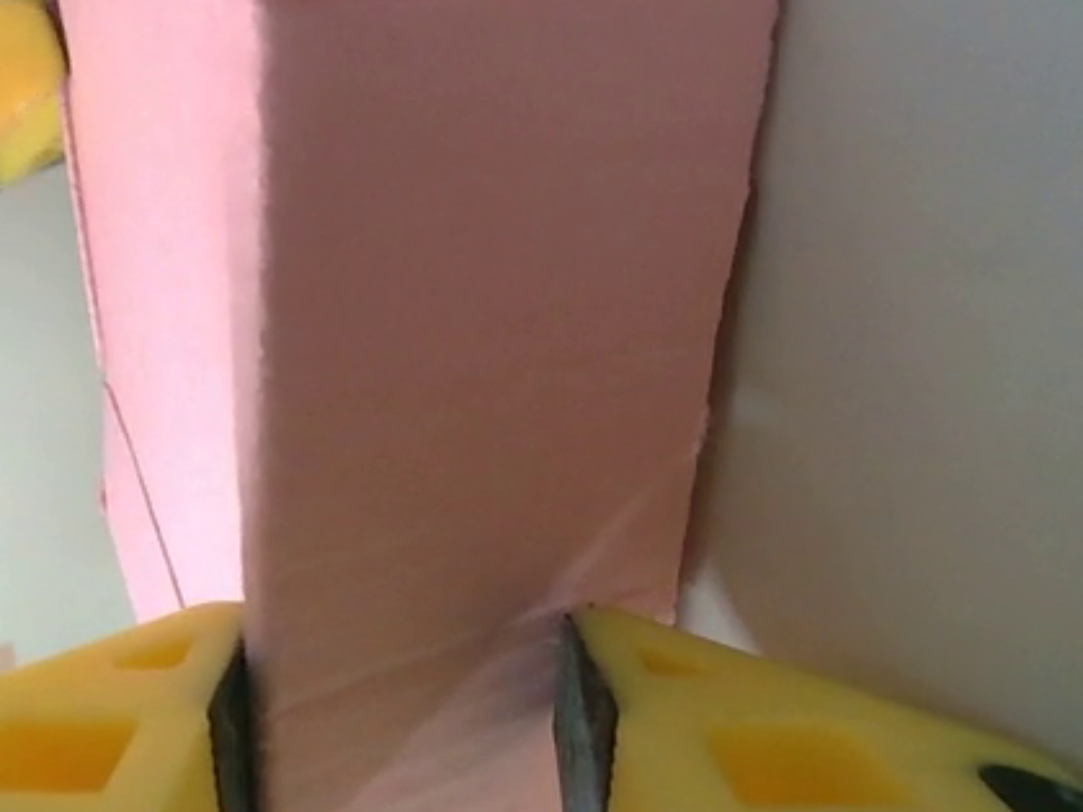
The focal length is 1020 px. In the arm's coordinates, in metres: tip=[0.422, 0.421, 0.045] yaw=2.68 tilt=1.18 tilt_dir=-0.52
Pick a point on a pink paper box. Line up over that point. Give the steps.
Pink paper box: at (411, 166)
Spot straight below the gripper: (667, 577)
Error right in the image ≈ 0.009 m, ignoring height (the point only appears left of the landing spot because of the viewpoint)
Error up in the image ≈ 0.049 m
Image right, in the arm's axes = (cos(yaw), sin(yaw)) = (cos(2.68), sin(2.68)) = (-0.895, 0.445)
Image up, in the arm's axes = (-sin(yaw), cos(yaw)) = (-0.445, -0.895)
Move = error right × image right + error up × image up = 0.009 × (-0.895, 0.445) + 0.049 × (-0.445, -0.895) = (-0.030, -0.040) m
New position = tip + move = (0.422, 0.421) + (-0.030, -0.040) = (0.392, 0.381) m
Length of the move = √((-0.030)² + (-0.040)²) = 0.050 m
Lined up to begin with (within 0.02 m)? 0.050 ≥ 0.02, so no
